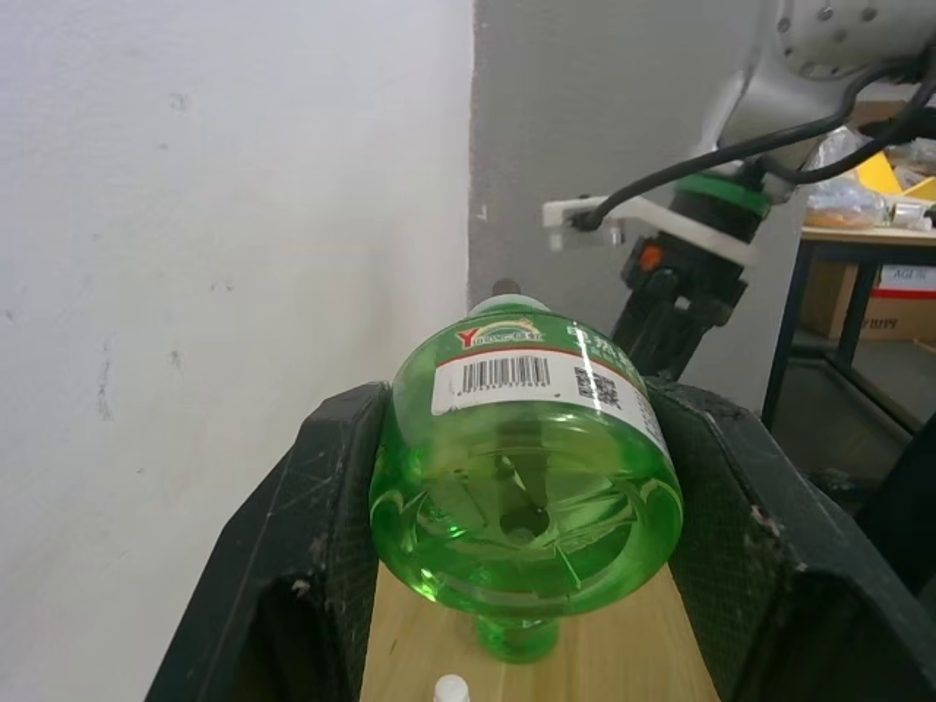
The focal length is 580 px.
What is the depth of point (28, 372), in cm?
13.0
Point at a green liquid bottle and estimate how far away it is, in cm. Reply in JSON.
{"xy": [528, 500], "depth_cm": 7.6}
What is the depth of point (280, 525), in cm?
6.3
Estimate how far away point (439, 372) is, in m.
0.083
